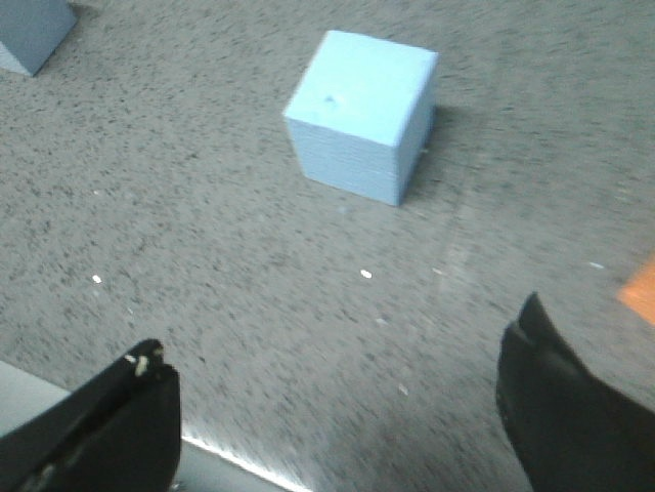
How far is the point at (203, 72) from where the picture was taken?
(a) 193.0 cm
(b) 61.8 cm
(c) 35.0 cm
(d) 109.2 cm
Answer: c
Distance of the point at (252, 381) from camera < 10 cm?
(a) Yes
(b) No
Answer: b
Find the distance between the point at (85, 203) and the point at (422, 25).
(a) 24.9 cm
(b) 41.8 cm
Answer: a
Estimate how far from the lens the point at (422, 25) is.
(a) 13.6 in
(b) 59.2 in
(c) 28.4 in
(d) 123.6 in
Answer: a
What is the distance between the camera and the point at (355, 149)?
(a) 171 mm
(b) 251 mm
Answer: b
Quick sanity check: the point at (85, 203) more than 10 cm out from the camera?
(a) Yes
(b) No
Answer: a
